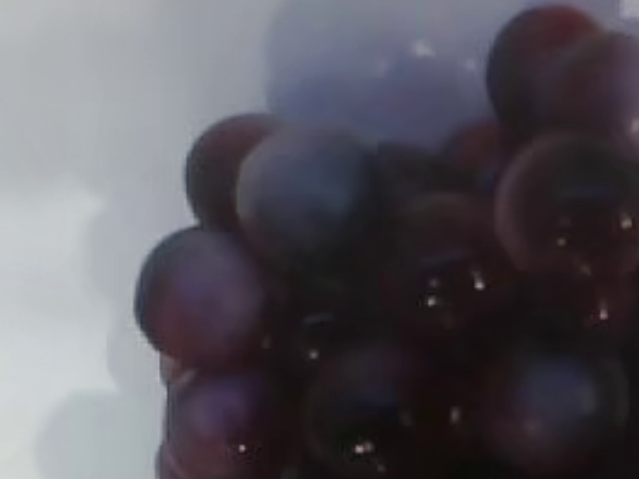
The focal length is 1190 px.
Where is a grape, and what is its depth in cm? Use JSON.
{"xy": [202, 298], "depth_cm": 14.9}
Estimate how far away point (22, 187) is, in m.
0.182
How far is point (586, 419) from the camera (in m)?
0.134
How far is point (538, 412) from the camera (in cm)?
13.4
